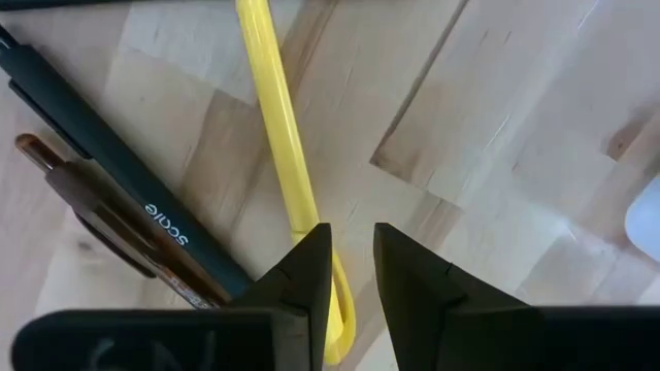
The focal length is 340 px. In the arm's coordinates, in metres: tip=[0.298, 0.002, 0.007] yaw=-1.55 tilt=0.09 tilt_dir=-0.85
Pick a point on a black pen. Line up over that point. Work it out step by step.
Black pen: pixel (37, 82)
Where the gripper would land: (354, 223)
Gap right in the image ≈ -0.093 m
Gap up in the image ≈ 0.050 m
Image right, in the arm's axes = (cos(yaw), sin(yaw)) = (cos(-1.55), sin(-1.55)) = (0.021, -1.000)
Image up, in the arm's axes = (-sin(yaw), cos(yaw)) = (1.000, 0.021)
Move = gap right × image right + gap up × image up = -0.093 × (0.021, -1.000) + 0.050 × (1.000, 0.021) = (0.048, 0.094) m
New position = tip + move = (0.298, 0.002) + (0.048, 0.094) = (0.346, 0.096) m
Length of the move = √(0.048² + 0.094²) = 0.106 m
Lined up to begin with (within 0.02 m)? 0.106 ≥ 0.02, so no
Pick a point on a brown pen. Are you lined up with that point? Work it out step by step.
Brown pen: pixel (125, 235)
Where the gripper would land: (354, 223)
Gap right in the image ≈ -0.077 m
Gap up in the image ≈ 0.001 m
Image right, in the arm's axes = (cos(yaw), sin(yaw)) = (cos(-1.55), sin(-1.55)) = (0.021, -1.000)
Image up, in the arm's axes = (-sin(yaw), cos(yaw)) = (1.000, 0.021)
Move = gap right × image right + gap up × image up = -0.077 × (0.021, -1.000) + 0.001 × (1.000, 0.021) = (-0.001, 0.077) m
New position = tip + move = (0.298, 0.002) + (-0.001, 0.077) = (0.297, 0.079) m
Length of the move = √((-0.001)² + 0.077²) = 0.077 m
Lined up (within 0.02 m)? 0.077 ≥ 0.02, so no
